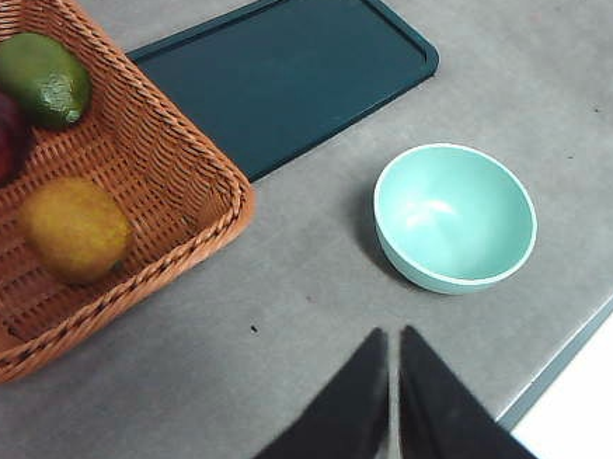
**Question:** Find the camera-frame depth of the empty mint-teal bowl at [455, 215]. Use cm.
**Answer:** 51.5 cm.

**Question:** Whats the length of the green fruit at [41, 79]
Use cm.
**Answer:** 7.5 cm.

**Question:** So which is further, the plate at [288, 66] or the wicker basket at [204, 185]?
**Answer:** The plate.

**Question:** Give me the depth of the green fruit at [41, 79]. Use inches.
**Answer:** 17.4 in.

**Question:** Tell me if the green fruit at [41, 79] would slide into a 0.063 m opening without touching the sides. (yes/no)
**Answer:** Yes.

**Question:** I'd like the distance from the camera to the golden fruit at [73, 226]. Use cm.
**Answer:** 39.1 cm.

